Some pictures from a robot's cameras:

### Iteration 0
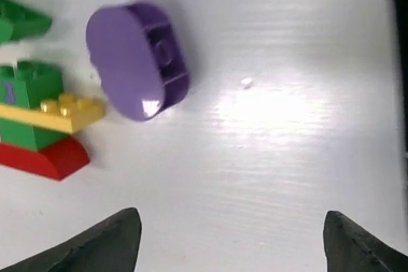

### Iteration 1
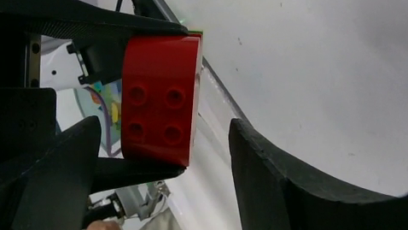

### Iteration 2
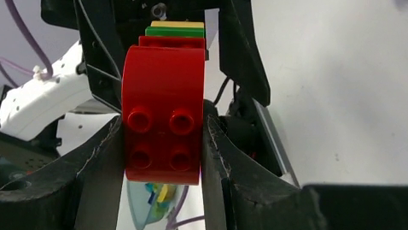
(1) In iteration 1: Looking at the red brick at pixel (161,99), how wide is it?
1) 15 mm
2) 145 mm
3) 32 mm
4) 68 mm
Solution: 3
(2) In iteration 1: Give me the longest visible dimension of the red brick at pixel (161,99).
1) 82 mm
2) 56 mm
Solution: 2
